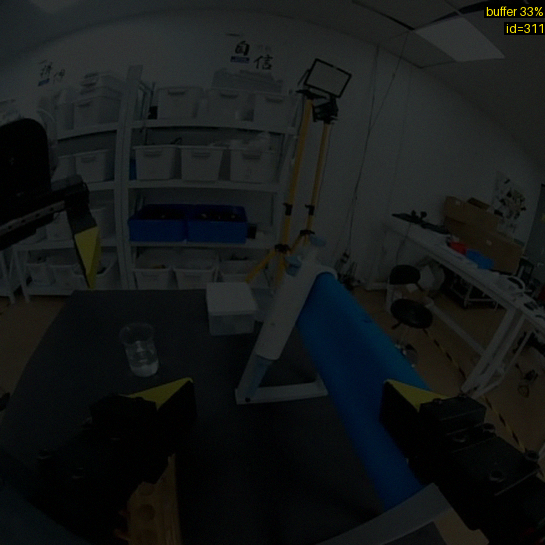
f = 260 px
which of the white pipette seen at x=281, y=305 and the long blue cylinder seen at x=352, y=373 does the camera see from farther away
the white pipette
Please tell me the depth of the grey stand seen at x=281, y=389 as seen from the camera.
about 43.5 centimeters
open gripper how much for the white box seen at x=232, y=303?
about 10.6 centimeters
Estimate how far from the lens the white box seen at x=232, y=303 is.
about 56.3 centimeters
